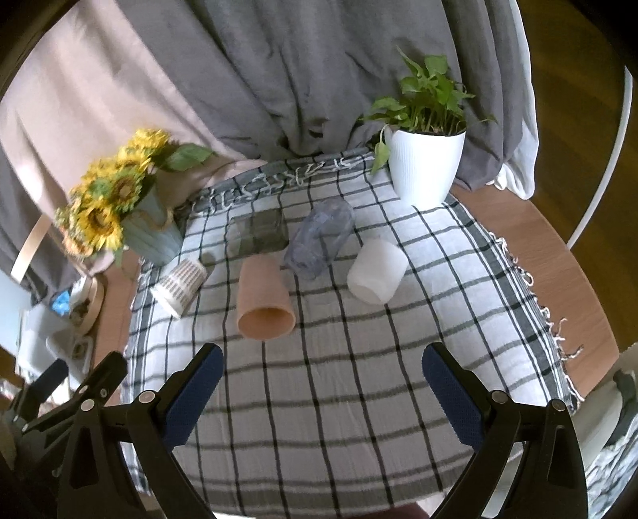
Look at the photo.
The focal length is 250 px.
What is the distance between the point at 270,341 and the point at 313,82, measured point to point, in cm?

42.3

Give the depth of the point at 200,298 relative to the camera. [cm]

39.3

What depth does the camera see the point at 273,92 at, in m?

0.364

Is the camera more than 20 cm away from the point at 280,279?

yes

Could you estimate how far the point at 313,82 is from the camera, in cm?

32.3

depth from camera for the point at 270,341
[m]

0.326

